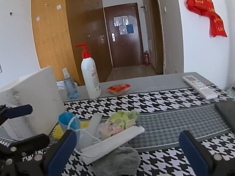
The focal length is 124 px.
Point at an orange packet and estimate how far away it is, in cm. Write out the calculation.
Pixel: (118, 88)
Endpoints: (108, 91), (130, 85)
Apparent span = sqrt((130 - 108)^2 + (91 - 85)^2) = 23 px
Actual span: about 8.5 cm
Depth = focal length * actual span / apparent span = 124 * 8.5 / 23 = 45.8 cm
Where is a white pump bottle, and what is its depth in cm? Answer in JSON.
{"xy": [90, 76], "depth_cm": 39.5}
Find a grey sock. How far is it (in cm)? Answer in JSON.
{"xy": [119, 161], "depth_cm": 16.7}
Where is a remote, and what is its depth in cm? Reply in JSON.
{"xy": [200, 83], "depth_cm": 38.5}
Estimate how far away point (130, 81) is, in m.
0.541
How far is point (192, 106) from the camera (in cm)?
31.0
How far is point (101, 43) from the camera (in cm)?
276.6
